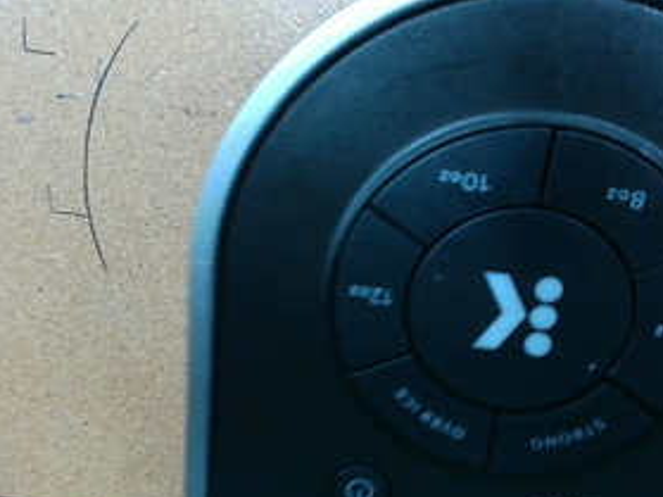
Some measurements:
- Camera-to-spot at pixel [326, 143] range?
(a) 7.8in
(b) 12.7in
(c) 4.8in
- c
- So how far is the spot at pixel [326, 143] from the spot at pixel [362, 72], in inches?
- 0.5in.
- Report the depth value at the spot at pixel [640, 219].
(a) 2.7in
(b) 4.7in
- b
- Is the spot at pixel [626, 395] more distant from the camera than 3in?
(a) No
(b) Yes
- b
